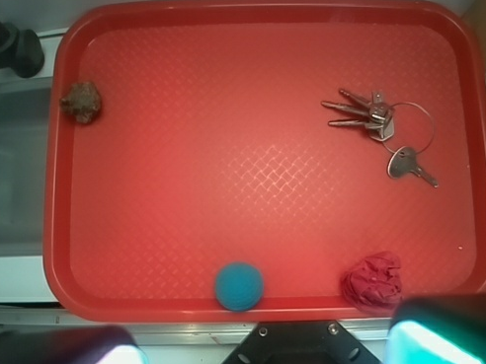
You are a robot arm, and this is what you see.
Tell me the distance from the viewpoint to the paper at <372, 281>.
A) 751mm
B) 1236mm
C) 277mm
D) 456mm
C) 277mm
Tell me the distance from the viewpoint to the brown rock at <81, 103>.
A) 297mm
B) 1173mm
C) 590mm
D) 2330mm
A) 297mm
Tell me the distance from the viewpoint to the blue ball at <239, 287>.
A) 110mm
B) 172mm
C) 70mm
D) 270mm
D) 270mm
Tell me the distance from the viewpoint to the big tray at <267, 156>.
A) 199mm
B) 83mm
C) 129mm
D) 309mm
D) 309mm
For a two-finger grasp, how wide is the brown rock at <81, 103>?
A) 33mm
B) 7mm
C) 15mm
A) 33mm
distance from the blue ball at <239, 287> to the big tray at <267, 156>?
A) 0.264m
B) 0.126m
B) 0.126m
